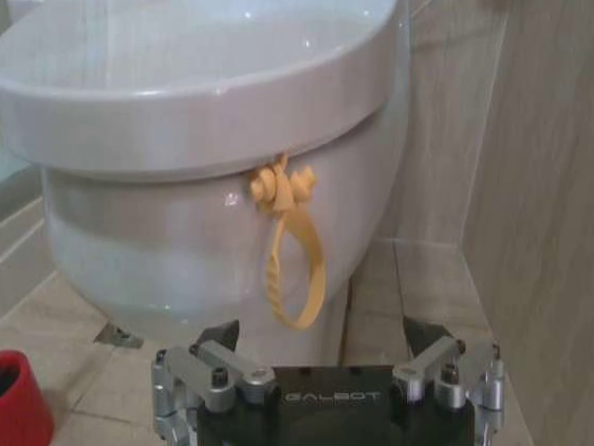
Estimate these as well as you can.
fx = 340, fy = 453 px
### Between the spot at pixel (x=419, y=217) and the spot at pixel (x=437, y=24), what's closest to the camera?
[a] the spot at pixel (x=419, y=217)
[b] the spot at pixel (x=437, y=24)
[b] the spot at pixel (x=437, y=24)

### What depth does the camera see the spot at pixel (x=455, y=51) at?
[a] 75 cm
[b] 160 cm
[a] 75 cm

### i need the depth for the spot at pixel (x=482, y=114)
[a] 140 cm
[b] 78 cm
[b] 78 cm

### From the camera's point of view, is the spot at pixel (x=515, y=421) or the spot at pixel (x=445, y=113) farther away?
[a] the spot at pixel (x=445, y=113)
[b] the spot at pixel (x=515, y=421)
[a] the spot at pixel (x=445, y=113)

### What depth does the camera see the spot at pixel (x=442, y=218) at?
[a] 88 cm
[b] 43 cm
[a] 88 cm

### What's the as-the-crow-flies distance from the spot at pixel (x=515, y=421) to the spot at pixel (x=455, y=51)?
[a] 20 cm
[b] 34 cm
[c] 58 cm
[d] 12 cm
[c] 58 cm

